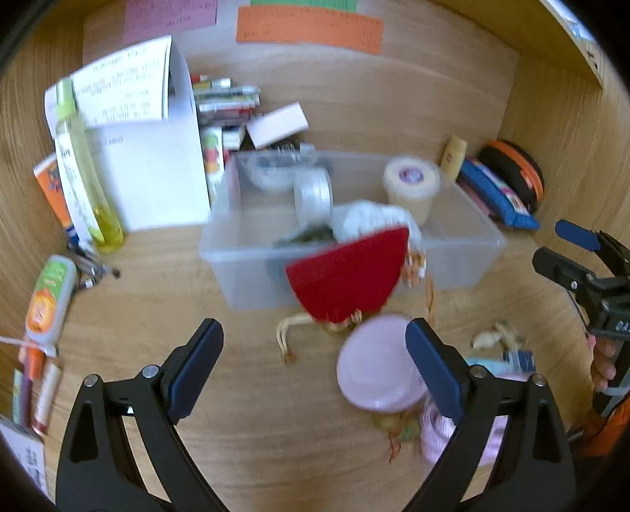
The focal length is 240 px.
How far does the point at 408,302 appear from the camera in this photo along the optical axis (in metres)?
0.22

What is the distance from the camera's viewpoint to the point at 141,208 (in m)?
0.24

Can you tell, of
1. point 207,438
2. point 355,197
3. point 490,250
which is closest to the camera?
point 207,438

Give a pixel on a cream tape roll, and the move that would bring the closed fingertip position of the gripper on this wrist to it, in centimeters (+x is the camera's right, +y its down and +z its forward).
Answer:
[412, 183], offset (10.4, -11.2, 10.9)

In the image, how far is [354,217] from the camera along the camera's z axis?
0.744 feet

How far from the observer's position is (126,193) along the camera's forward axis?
0.712ft

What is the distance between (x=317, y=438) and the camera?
5.05 inches

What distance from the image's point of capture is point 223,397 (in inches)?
5.56

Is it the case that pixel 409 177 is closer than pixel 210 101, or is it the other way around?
pixel 210 101

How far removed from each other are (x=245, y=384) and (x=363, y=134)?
1.238ft

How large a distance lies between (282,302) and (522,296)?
0.30 m

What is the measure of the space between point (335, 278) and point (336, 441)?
11.3 cm

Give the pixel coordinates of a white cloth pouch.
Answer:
(370, 216)

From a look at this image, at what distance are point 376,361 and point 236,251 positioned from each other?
10.7 cm

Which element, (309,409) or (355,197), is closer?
(309,409)

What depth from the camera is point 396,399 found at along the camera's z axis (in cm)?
11.2

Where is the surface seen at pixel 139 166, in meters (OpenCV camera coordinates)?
(-0.195, -0.097, 0.203)

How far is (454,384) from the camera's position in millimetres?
60

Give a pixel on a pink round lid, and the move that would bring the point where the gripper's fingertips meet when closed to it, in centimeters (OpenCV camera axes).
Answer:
[374, 366], offset (3.5, 3.1, -0.1)

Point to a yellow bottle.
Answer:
(86, 185)

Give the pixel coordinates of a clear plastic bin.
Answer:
(465, 259)

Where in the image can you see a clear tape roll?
(312, 193)

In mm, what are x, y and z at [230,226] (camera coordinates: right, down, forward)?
(-75, -25, 204)
